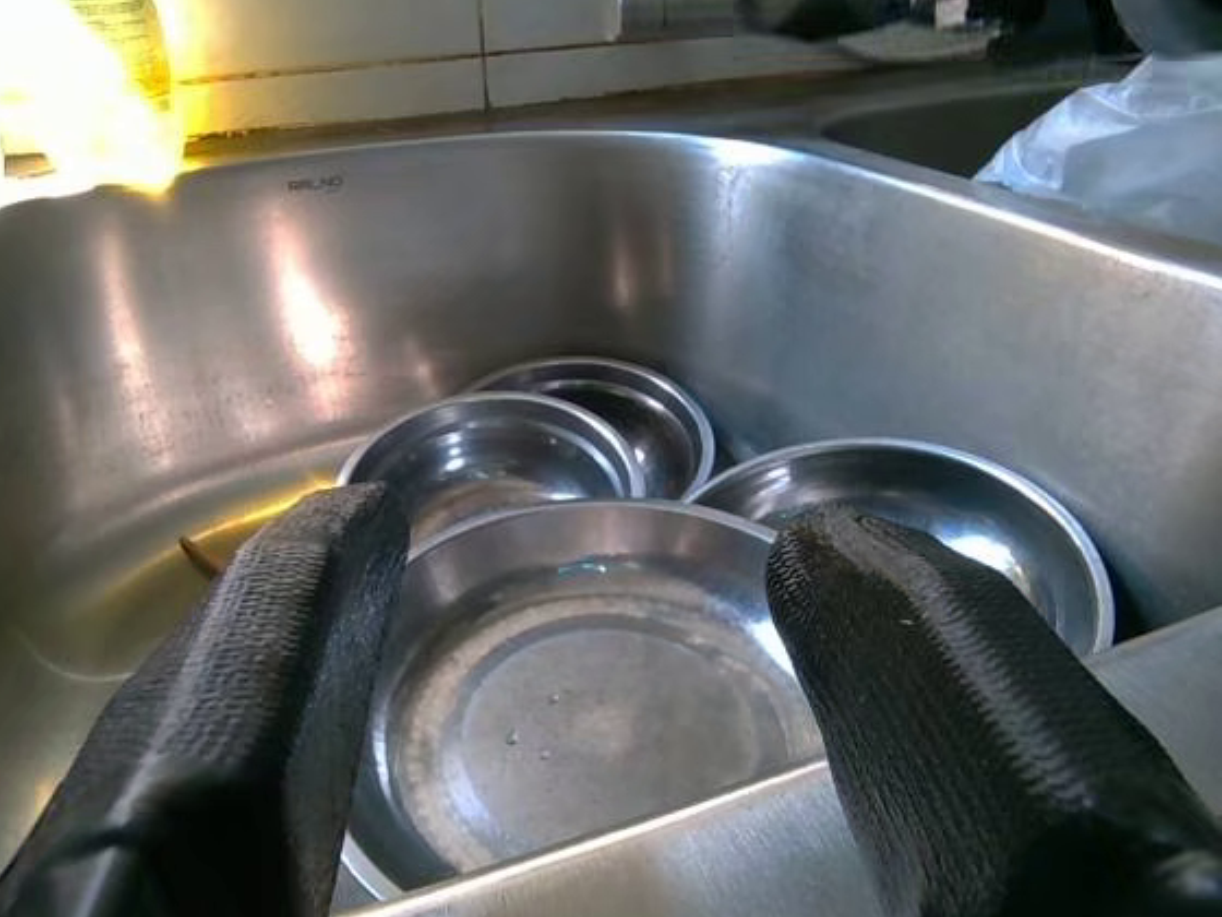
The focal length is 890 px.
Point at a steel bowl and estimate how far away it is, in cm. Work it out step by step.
Position in the image: (983, 509)
Opposite edges: (770, 454), (1109, 587)
Span in the image = sqrt((1109 - 770)^2 + (587 - 454)^2) = 364 px
Real span ≈ 13.3 cm
Depth = focal length * real span / span in the image = 890 * 13.3 / 364 = 32.5 cm
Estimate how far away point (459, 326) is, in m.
0.555
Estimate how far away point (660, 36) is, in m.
0.471
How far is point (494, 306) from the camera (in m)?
0.553
